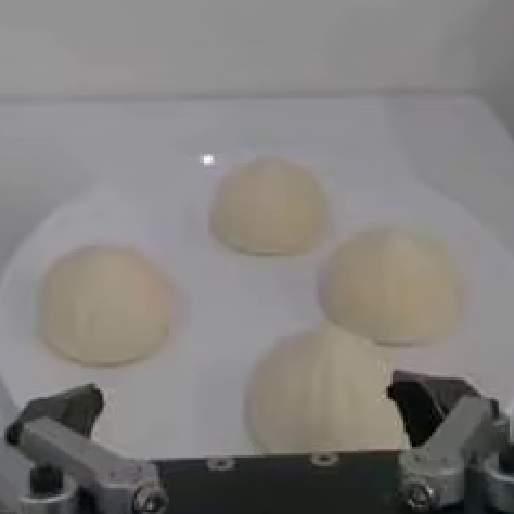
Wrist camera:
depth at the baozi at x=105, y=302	43.4cm
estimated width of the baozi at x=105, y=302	8.1cm
